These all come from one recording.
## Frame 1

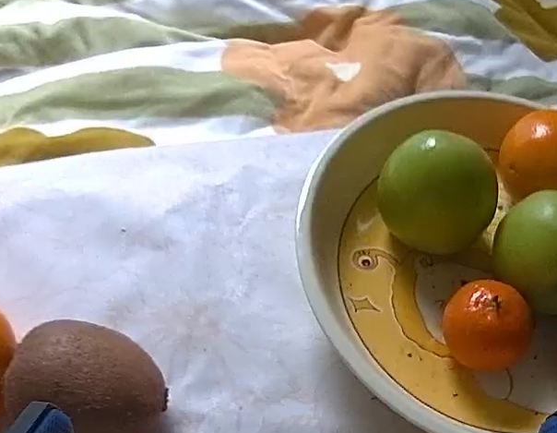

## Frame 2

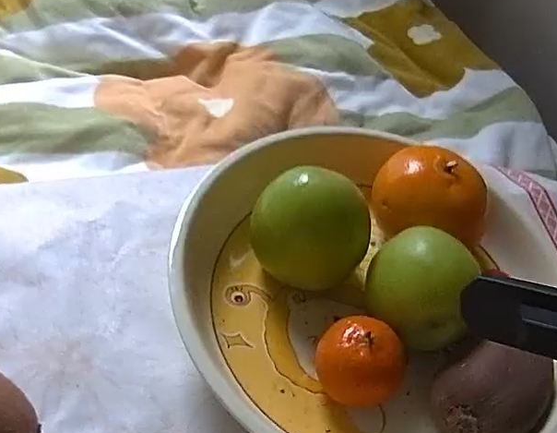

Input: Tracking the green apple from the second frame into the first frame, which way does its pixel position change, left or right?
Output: right
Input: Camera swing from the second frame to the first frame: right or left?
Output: left
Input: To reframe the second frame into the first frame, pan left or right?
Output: left
